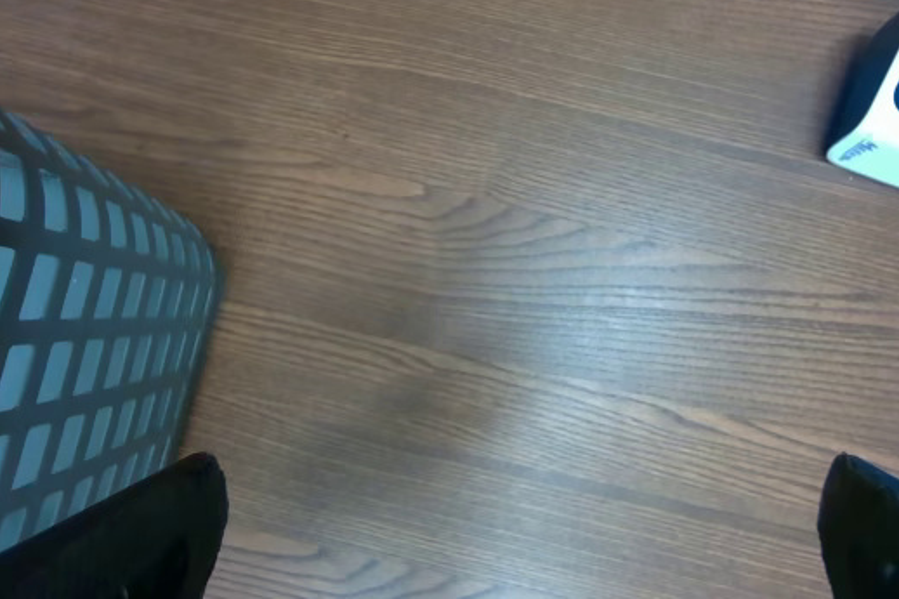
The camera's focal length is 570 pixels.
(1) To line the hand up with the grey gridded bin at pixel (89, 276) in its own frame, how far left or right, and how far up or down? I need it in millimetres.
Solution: left: 187; down: 31
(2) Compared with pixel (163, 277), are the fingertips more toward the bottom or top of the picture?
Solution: bottom
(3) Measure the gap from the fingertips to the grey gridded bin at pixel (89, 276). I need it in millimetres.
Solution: 242
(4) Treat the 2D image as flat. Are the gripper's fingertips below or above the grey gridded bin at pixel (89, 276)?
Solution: below
